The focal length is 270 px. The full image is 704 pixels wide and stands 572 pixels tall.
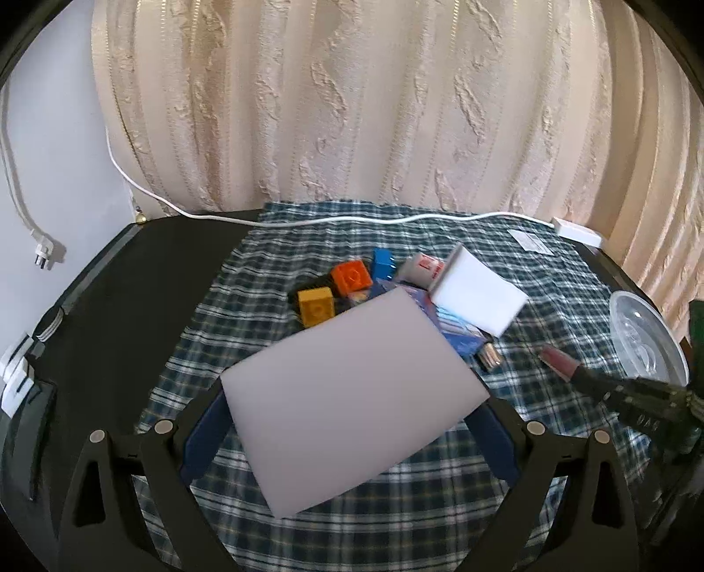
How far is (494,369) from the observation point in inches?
8.86

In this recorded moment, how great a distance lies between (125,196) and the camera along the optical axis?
1.431 ft

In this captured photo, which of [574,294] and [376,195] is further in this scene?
[376,195]

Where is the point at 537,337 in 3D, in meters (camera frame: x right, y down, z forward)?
(0.218, 0.050, 0.253)

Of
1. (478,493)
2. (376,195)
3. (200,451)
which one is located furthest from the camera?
(376,195)

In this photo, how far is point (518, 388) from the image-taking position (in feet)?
0.676

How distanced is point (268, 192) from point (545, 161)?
0.557 meters

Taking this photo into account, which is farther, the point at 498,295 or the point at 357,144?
the point at 357,144

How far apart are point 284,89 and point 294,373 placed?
1.512ft

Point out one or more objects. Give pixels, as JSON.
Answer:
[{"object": "white cable", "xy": [352, 218]}]

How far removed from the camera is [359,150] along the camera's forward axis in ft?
1.380

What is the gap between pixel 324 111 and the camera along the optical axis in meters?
0.374

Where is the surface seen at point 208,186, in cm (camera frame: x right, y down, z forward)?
(-27.7, -21.4, 45.9)

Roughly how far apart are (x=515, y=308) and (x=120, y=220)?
76.2cm

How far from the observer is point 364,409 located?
0.082m

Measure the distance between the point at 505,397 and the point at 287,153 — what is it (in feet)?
1.598

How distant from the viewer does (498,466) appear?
0.065m

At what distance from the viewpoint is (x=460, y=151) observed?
413mm
